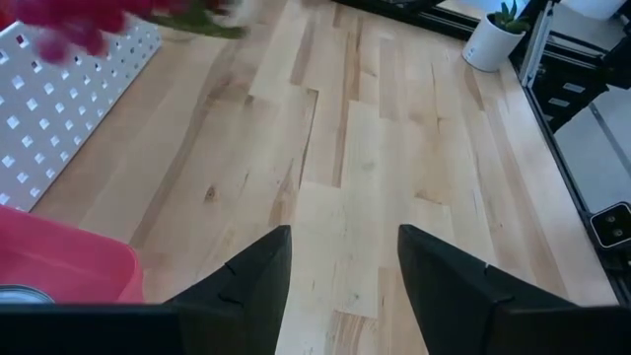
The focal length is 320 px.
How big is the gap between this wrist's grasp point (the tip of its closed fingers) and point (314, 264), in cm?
19.0

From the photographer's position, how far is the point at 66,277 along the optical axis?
0.240 metres

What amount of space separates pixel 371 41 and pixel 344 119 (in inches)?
8.54

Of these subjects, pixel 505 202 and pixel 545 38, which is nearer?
pixel 505 202

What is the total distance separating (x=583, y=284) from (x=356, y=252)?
25.9 centimetres

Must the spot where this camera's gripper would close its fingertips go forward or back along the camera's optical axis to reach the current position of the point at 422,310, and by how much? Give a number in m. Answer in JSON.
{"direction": "back", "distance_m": 0.021}

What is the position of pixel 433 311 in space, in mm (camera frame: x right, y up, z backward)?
(30, -34, -82)

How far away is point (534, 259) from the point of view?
1.148ft

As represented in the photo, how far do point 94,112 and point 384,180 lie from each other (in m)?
0.309

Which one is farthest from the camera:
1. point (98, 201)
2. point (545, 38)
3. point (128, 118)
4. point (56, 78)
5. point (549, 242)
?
point (545, 38)

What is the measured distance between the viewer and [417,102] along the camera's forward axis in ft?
1.558

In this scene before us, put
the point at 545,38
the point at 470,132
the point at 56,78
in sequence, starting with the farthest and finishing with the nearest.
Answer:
the point at 545,38, the point at 470,132, the point at 56,78

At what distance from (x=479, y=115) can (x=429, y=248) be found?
1.562ft

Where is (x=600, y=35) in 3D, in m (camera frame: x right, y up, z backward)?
(0.637, 0.326, -0.713)

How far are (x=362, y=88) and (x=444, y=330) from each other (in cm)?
42.4

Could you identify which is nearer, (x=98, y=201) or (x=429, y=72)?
(x=98, y=201)

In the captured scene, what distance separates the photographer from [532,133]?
49.7cm

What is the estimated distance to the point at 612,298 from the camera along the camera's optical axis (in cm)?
34.2

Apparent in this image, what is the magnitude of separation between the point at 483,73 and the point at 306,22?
0.331m

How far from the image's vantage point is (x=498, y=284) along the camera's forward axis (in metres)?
0.065

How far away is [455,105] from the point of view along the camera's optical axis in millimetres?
494

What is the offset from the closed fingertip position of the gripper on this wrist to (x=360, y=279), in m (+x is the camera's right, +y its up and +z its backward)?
(0.028, -0.071, -0.182)

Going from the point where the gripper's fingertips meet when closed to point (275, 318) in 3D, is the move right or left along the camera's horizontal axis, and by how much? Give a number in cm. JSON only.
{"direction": "left", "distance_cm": 2.1}

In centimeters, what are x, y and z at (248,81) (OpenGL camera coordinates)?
(-9.1, 13.0, -41.7)

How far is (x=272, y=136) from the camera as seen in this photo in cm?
37.1

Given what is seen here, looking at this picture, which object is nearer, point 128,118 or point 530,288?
point 530,288

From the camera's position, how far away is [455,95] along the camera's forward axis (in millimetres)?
510
